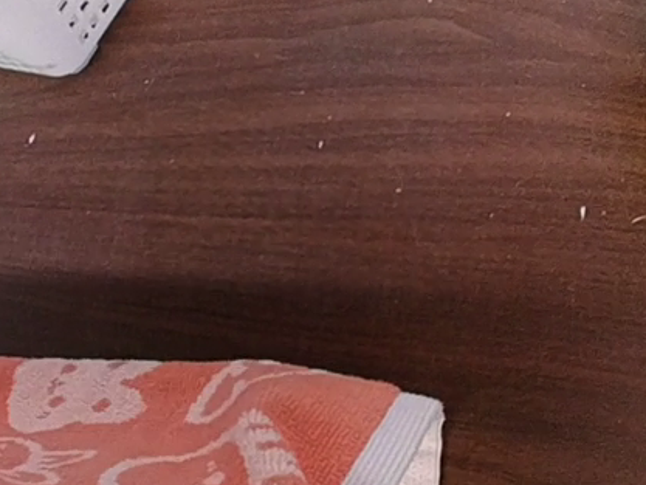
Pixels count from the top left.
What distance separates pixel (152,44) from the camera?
Estimated at 25.0 cm.

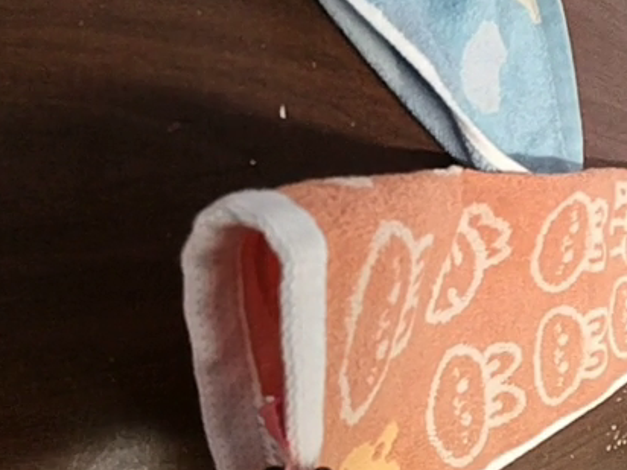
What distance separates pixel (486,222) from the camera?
Estimated at 20.0 cm.

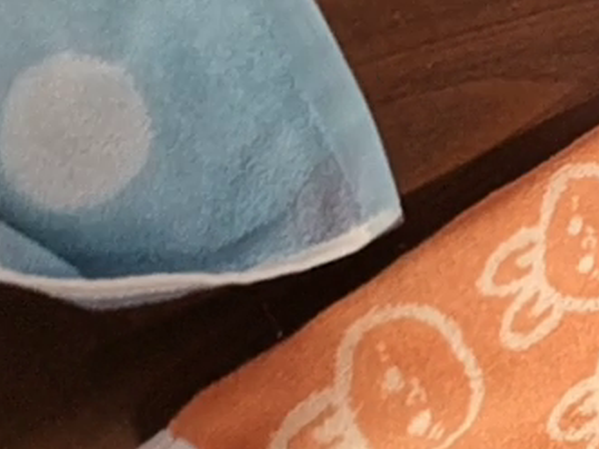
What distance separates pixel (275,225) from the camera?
Estimated at 17.3 cm.

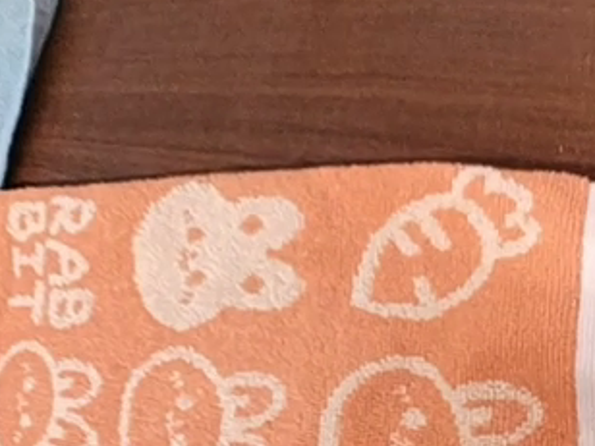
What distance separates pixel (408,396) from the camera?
Estimated at 17.8 cm.

